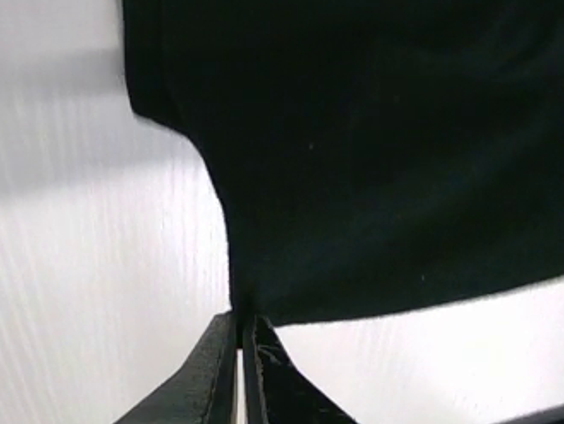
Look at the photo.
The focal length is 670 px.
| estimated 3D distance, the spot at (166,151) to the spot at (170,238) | 3.3 cm |
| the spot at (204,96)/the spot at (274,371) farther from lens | The spot at (204,96) |
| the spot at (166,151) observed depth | 18.7 cm |
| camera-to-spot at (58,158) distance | 17.6 cm |
